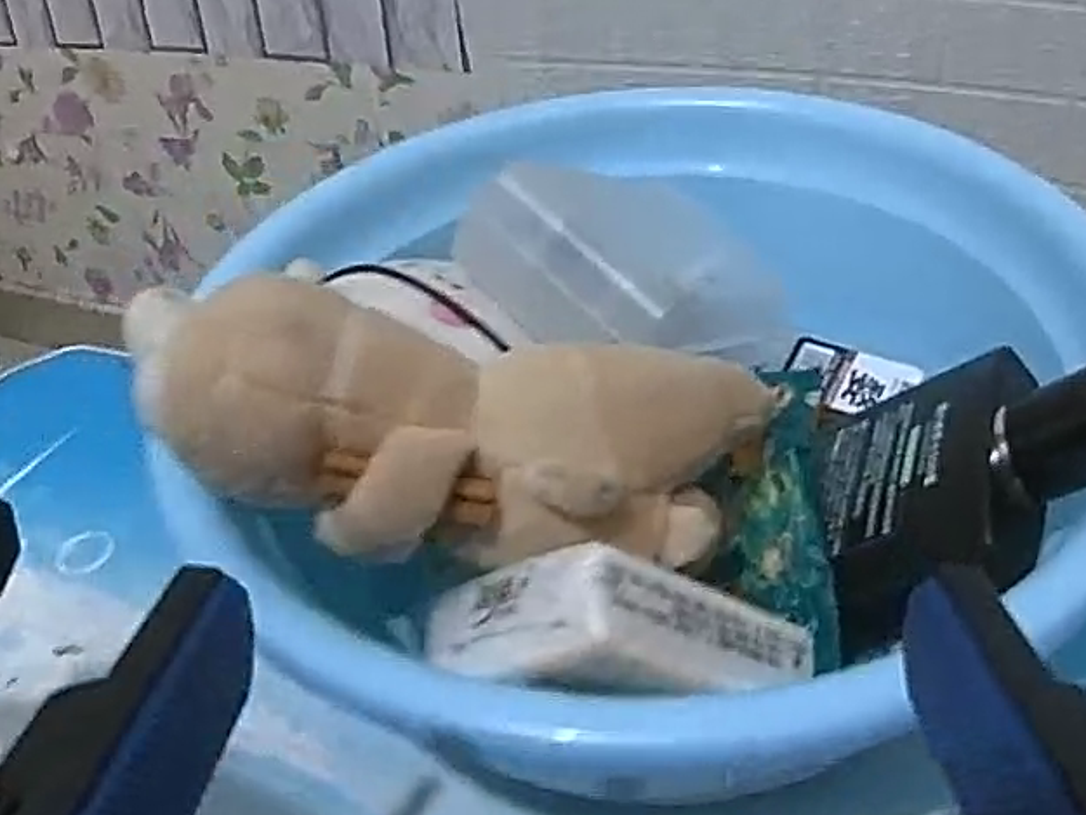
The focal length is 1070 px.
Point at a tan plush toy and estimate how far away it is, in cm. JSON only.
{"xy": [419, 417], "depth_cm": 18.5}
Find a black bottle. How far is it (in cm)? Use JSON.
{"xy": [958, 478], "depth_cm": 20.0}
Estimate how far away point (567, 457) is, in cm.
18.5
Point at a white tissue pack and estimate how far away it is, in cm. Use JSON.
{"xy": [619, 621], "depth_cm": 17.0}
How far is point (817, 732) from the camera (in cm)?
15.8
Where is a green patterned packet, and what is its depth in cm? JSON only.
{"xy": [775, 522], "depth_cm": 21.7}
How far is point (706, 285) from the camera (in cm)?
26.6
